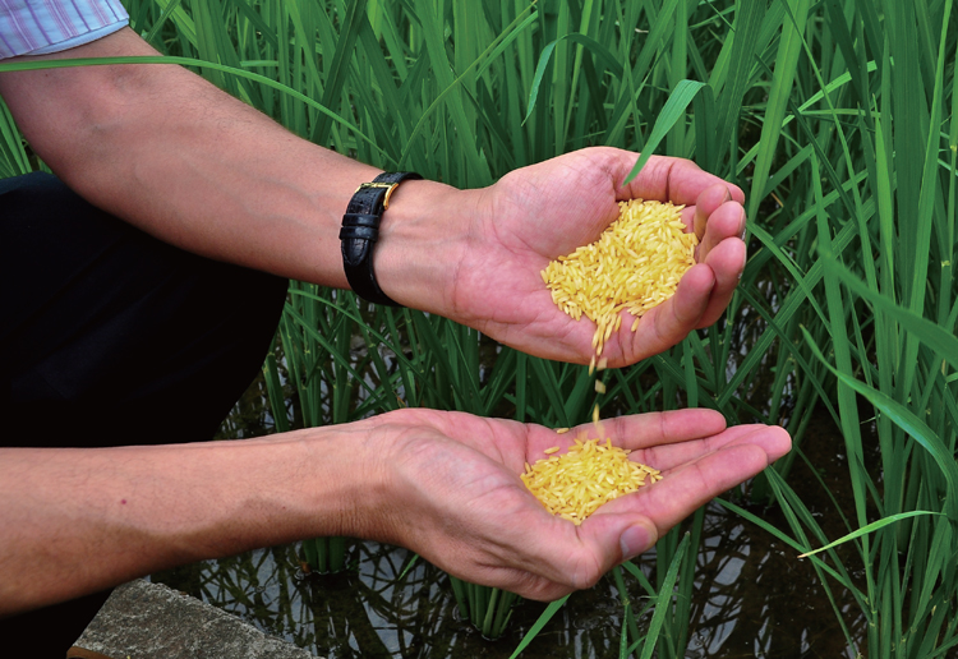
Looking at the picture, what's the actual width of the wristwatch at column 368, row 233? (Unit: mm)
17mm
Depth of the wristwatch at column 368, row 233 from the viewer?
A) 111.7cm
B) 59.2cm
B
